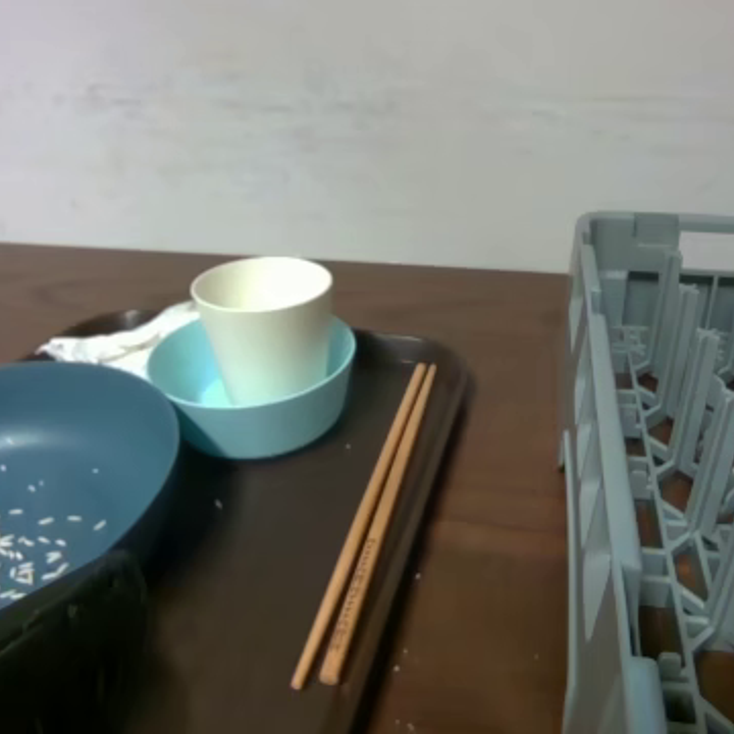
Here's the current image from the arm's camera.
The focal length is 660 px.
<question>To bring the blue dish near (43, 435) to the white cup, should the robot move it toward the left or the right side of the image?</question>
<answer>right</answer>
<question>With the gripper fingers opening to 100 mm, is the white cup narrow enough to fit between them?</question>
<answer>yes</answer>
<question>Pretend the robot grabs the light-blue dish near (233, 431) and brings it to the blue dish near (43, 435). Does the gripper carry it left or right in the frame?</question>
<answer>left</answer>
